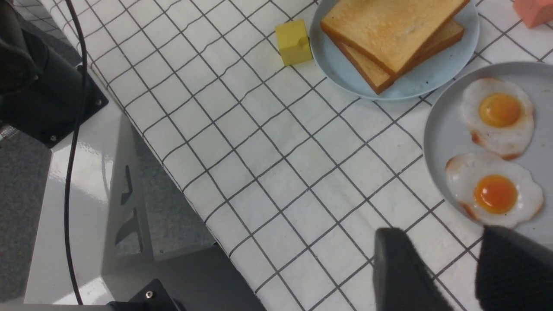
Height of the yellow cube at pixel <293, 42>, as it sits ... 1.3 inches
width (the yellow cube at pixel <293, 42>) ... 1.4 inches
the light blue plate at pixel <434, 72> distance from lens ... 17.3 inches
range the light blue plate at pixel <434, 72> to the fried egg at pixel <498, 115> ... 3.2 inches
